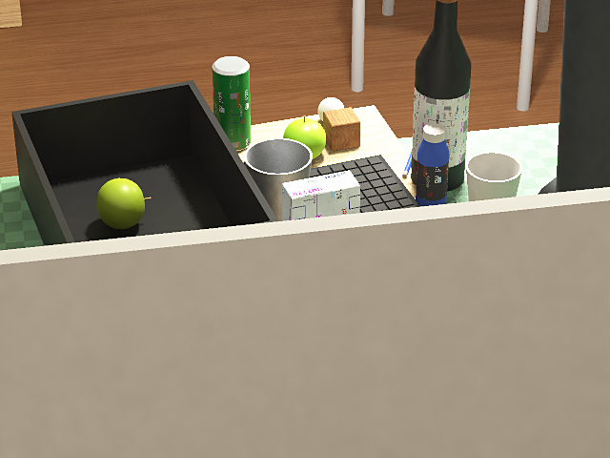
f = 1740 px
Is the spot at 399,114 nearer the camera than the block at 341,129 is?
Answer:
no
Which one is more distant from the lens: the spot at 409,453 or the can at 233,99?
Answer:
the can at 233,99
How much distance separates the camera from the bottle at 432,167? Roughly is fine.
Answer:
about 2.4 m
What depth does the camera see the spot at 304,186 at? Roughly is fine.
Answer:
about 2.1 m
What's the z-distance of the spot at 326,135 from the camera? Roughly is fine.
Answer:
about 2.5 m
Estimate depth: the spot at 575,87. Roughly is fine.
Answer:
about 2.0 m
